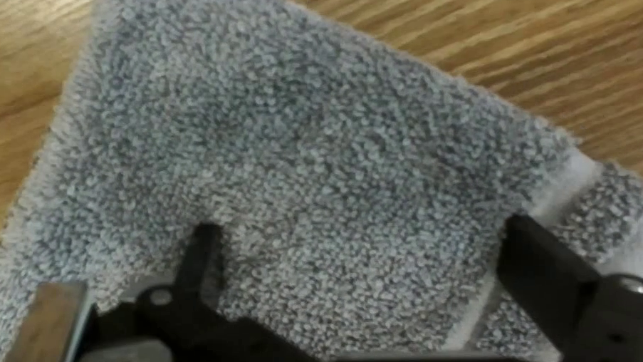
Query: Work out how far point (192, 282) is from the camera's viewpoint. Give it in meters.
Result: 0.123 m.
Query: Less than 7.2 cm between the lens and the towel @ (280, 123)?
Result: Nope.
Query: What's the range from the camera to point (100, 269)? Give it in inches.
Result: 6.5 in.
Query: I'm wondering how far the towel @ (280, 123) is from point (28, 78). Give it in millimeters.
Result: 82 mm.
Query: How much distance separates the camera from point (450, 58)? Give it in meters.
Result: 0.174 m.
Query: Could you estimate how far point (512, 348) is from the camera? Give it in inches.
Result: 7.0 in.
